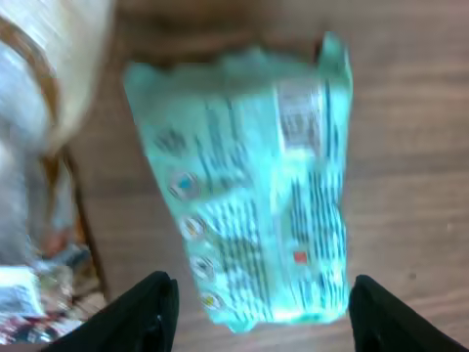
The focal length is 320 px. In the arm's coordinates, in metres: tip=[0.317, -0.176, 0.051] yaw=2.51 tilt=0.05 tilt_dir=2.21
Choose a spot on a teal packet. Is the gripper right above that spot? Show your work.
Teal packet: pixel (250, 190)
Going straight down, the gripper lands at: (255, 231)
Gap right in the image ≈ -0.002 m
Gap up in the image ≈ 0.017 m
Image right, in the arm's axes = (cos(yaw), sin(yaw)) = (cos(2.51), sin(2.51)) = (-0.807, 0.590)
Image up, in the arm's axes = (-sin(yaw), cos(yaw)) = (-0.590, -0.807)
Move = gap right × image right + gap up × image up = -0.002 × (-0.807, 0.590) + 0.017 × (-0.590, -0.807) = (-0.008, -0.015) m
Target = tip + move = (0.317, -0.176) + (-0.008, -0.015) = (0.309, -0.191) m
Distance to move = √((-0.008)² + (-0.015)²) = 0.017 m
Lined up (within 0.02 m)? 0.017 < 0.02, so yes
